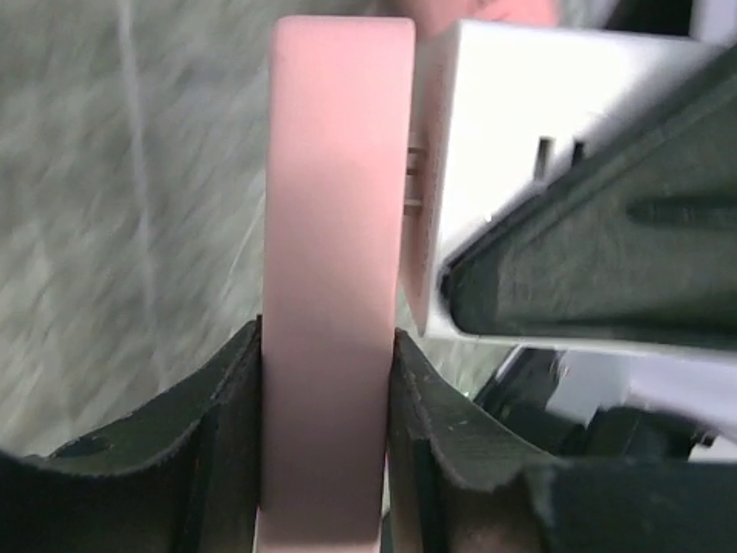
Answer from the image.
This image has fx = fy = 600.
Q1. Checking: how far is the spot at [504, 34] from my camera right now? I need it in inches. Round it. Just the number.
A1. 4

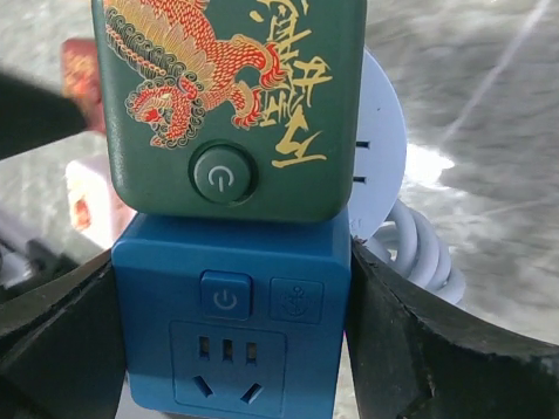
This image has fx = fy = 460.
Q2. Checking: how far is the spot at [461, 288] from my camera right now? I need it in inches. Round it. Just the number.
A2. 9

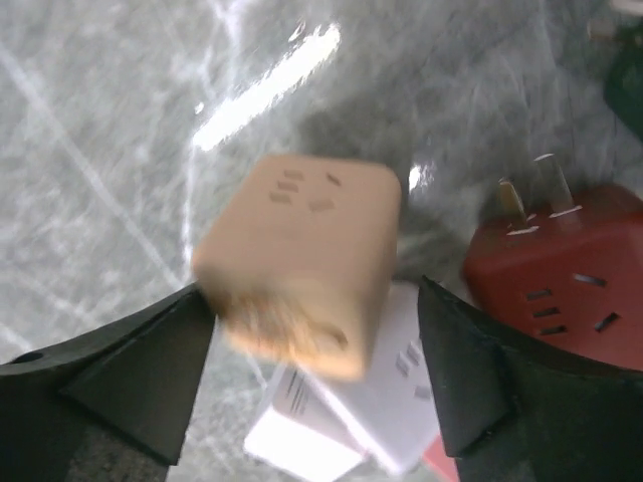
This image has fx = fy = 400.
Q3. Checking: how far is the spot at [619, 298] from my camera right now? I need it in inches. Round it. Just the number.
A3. 5

